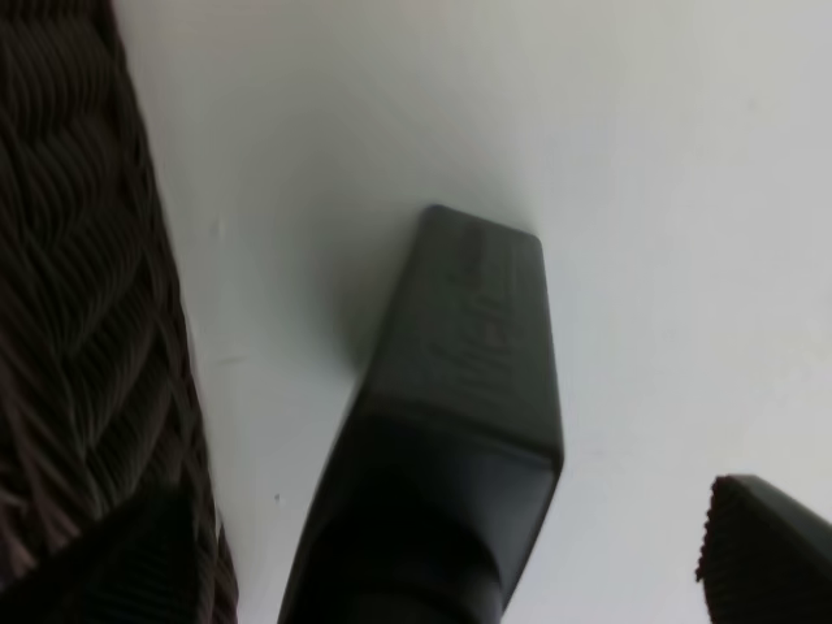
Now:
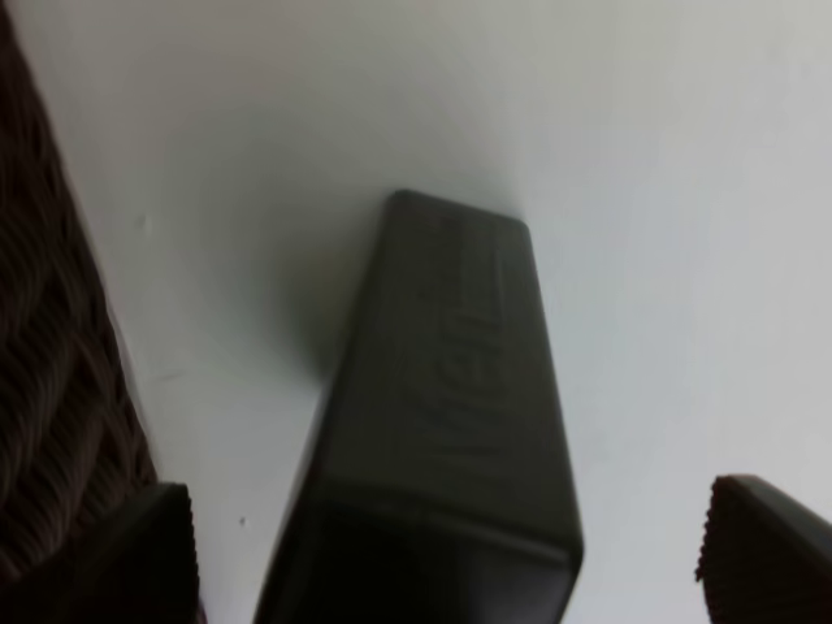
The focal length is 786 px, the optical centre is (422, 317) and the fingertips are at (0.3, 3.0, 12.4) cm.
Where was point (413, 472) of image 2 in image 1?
[437, 394]
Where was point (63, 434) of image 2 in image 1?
[143, 390]
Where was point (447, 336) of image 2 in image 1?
[468, 309]
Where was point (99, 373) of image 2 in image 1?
[170, 350]
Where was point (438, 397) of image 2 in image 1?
[459, 348]
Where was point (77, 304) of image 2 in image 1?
[158, 289]
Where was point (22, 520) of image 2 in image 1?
[112, 452]
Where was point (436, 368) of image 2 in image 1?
[458, 330]
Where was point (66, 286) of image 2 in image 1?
[152, 272]
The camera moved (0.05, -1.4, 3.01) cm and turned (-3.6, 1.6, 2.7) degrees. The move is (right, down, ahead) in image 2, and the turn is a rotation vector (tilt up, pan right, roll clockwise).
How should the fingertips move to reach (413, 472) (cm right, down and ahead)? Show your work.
Match in image 1: (437, 394)
Lens distortion: small
Without the rotation = (437, 394) rotated by (3.6, -1.6, -2.7) degrees = (417, 344)
Parallax in y = 344 − 472 = -128 px
Pixels from centre = 344 − 317 = 27 px
Depth = (focal length × move down − pixels from centre × move ahead) / parallax = (786 × (-1.4) − 27 × 3.01) / (-128) = (-1100.4 − 81.27) / (-128) = -1181.67 / (-128) = 9.2 cm
Right of the camera = (x − centre x) × depth / focal length = (413 − 422) × 9.2 / 786 = -0.1 cm
Down from the camera = (y − centre y) × depth / focal length = (472 − 317) × 9.2 / 786 = 1.8 cm
Offset = (right, down, depth) − fingertips = (-0.1, 1.8, 9.2) − (0.3, 3.0, 12.4) = (-0.4, -1.2, -3.2) cm
Between the fingers? no
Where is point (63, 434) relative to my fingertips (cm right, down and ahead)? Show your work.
Match in image 1: (143, 390)
Lens distortion: small
Without the rotation = (143, 390) rotated by (3.6, -1.6, -2.7) degrees = (122, 355)
Parallax in y = 355 − 434 = -79 px
Pixels from centre = 355 − 317 = 38 px
Depth = (focal length × move down − pixels from centre × move ahead) / parallax = (786 × (-1.4) − 38 × 3.01) / (-79) = (-1100.4 − 114.38) / (-79) = -1214.78 / (-79) = 15.4 cm
Right of the camera = (x − centre x) × depth / focal length = (63 − 422) × 15.4 / 786 = -7.0 cm
Down from the camera = (y − centre y) × depth / focal length = (434 − 317) × 15.4 / 786 = 2.3 cm
Offset = (right, down, depth) − fingertips = (-7.0, 2.3, 15.4) − (0.3, 3.0, 12.4) = (-7.3, -0.7, 3.0) cm
Between the fingers? no
